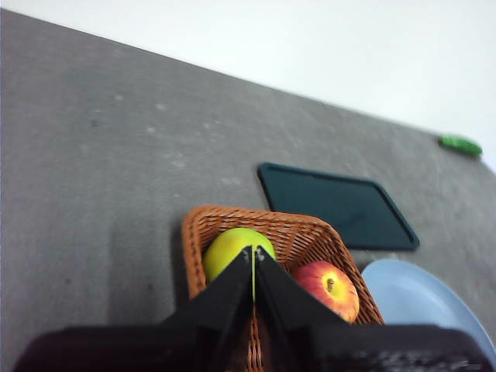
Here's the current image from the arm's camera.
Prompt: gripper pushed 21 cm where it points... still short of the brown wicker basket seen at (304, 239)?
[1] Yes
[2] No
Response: [1]

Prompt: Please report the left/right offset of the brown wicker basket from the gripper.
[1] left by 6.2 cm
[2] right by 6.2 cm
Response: [2]

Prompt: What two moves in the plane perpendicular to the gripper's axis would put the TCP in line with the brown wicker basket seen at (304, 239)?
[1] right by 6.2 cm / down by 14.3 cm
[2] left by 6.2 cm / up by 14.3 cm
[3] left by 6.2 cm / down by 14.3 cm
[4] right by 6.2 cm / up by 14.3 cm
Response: [1]

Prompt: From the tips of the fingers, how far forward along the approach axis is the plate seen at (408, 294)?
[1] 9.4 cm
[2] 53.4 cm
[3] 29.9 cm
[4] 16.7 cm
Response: [3]

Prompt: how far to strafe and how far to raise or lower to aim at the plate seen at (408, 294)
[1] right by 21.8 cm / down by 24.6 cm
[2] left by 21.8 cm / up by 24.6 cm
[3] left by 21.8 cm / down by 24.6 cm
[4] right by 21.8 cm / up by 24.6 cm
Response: [1]

